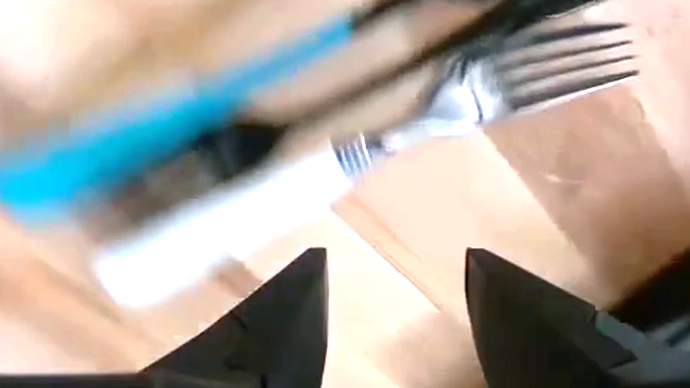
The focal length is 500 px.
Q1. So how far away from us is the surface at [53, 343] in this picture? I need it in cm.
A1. approx. 18.6 centimeters

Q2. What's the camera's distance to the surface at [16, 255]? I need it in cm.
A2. approx. 16.9 centimeters

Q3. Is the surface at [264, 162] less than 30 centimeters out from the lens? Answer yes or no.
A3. yes

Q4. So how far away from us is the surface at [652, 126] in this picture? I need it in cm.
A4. approx. 17.0 centimeters

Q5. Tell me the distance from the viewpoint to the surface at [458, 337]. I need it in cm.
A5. approx. 20.4 centimeters

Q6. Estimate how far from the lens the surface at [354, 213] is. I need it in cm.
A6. approx. 17.4 centimeters

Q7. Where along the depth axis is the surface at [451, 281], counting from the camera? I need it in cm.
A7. approx. 19.1 centimeters

